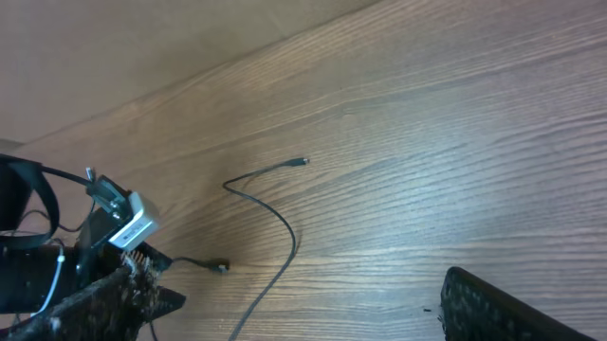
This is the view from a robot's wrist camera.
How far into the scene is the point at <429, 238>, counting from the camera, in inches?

15.4 inches

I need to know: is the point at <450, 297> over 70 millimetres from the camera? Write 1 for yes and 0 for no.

1

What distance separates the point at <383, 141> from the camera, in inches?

17.3 inches

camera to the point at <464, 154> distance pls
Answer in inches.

15.5 inches

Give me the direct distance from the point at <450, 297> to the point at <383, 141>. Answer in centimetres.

36.5 centimetres

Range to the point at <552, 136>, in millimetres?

359 millimetres

